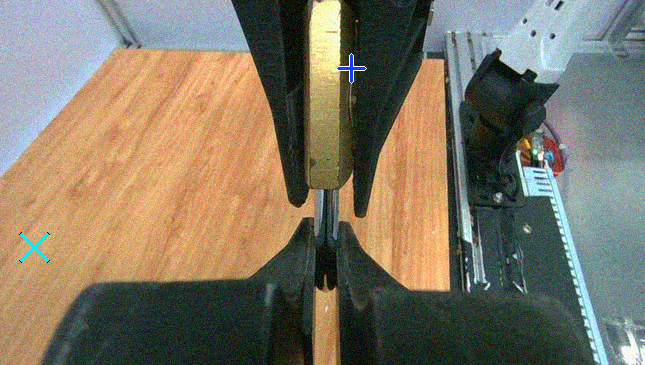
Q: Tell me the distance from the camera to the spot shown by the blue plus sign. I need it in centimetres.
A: 9.9
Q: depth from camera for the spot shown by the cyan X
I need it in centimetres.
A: 44.9
